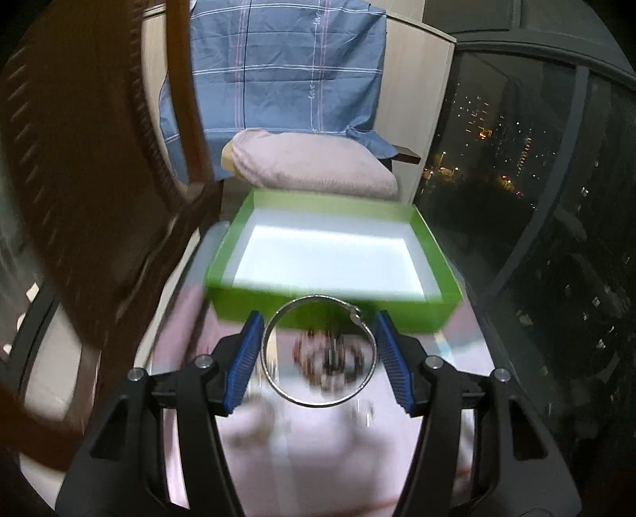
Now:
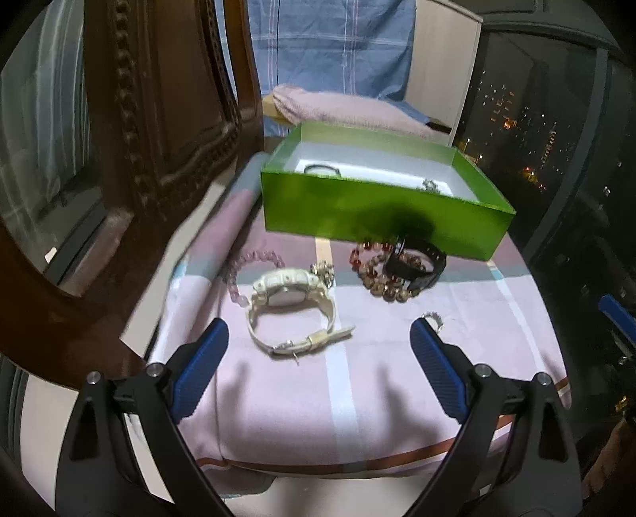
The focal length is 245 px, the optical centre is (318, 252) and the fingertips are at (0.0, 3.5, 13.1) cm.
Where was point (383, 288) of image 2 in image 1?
[321, 379]
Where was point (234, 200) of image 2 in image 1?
[187, 299]
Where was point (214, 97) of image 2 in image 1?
[155, 202]
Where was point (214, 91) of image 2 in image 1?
[155, 196]
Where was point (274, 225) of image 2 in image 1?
[225, 315]
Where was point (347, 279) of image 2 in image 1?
[290, 370]
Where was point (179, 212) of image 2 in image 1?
[138, 325]
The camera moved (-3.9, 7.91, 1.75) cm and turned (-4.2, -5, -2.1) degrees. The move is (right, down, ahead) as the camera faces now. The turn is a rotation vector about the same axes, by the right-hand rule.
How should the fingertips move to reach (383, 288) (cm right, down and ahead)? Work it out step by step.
Same point in image 1: (321, 379)
Lens distortion: too large to triangulate
Depth by eye ≈ 20.4 cm
Right of the camera ≈ 5.6 cm
Down from the camera ≈ 3.1 cm
From the fingertips = (right, down, depth) − fingertips = (5.6, 3.1, 20.4) − (0.0, 3.5, 13.1) = (5.6, -0.4, 7.3) cm
If I closed now, would that point be between the fingertips? no
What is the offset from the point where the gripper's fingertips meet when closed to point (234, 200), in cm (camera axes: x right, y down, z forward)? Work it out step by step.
Same point in image 1: (187, 299)
Lens distortion: too large to triangulate
Depth by eye ≈ 23.6 cm
Right of the camera ≈ -8.5 cm
Down from the camera ≈ -5.3 cm
From the fingertips = (right, down, depth) − fingertips = (-8.5, -5.3, 23.6) − (0.0, 3.5, 13.1) = (-8.5, -8.8, 10.5) cm
If I closed now, would that point be between the fingertips? no
